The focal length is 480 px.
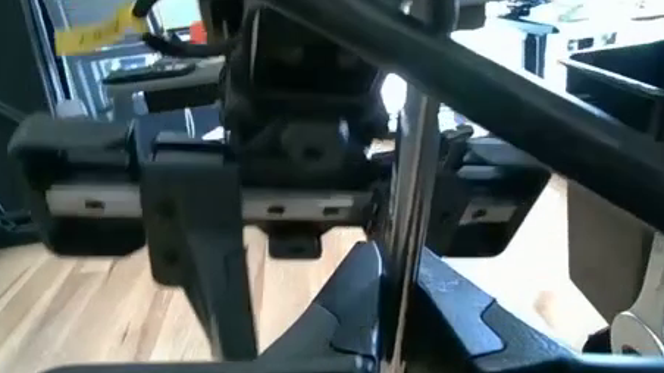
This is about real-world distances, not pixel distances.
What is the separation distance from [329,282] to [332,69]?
0.089m

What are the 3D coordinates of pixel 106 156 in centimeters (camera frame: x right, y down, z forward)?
(-6.9, -0.9, 14.7)

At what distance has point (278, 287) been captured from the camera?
0.455 metres

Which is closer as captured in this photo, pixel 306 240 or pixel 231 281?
pixel 231 281

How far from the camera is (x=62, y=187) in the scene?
149 mm

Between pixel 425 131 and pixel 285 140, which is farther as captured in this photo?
pixel 285 140

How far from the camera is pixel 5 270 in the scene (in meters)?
0.560

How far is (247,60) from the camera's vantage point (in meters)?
0.153

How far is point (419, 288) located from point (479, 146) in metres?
0.103

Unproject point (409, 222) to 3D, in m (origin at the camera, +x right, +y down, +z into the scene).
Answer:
(0.013, 0.006, 0.081)

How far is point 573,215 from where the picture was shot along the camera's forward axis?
0.255 meters

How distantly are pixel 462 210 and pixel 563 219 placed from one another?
1.224 feet

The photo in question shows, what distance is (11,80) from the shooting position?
2319 mm

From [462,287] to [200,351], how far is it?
0.349 meters

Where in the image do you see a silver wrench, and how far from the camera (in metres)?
(409, 194), 0.079 metres

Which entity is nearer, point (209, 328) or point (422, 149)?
point (422, 149)

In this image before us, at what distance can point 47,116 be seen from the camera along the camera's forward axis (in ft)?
0.506

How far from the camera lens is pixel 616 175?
0.051 meters
